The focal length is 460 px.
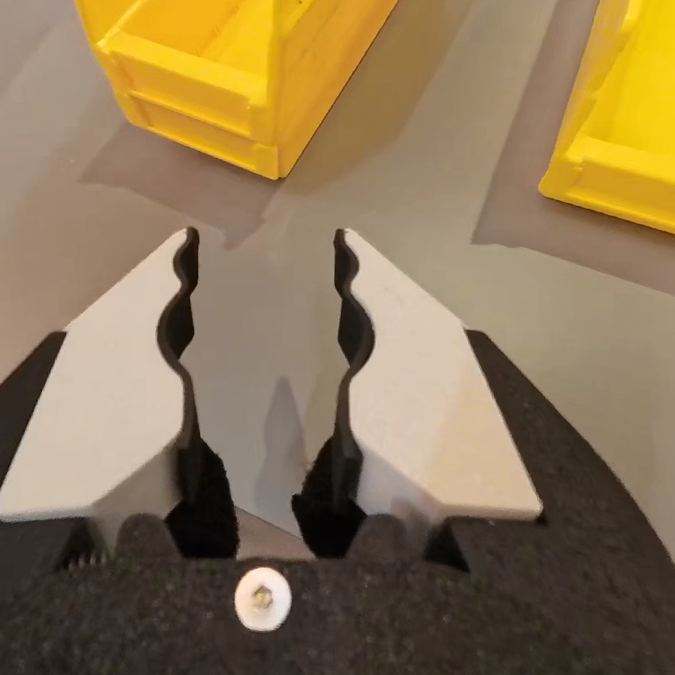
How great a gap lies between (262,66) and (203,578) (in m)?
0.290

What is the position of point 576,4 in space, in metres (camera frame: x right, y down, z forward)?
(0.155, -0.221, 0.305)

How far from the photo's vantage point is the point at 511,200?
0.848 ft

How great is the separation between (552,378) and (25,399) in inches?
8.47

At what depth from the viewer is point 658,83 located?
11.16 inches

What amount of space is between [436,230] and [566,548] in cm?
20.4

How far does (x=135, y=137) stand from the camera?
265 millimetres

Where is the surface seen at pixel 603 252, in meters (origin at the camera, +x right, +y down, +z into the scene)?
(0.130, -0.045, 0.250)

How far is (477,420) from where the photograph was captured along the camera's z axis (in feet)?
0.264

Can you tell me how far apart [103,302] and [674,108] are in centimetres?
32.5

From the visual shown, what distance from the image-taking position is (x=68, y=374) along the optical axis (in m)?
0.078

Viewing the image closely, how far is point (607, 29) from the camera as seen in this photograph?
0.200 m

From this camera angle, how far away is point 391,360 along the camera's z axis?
89 mm

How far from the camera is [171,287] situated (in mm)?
100

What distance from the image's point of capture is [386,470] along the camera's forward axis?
72mm

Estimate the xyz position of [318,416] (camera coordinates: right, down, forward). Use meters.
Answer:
(-0.011, 0.034, 0.220)
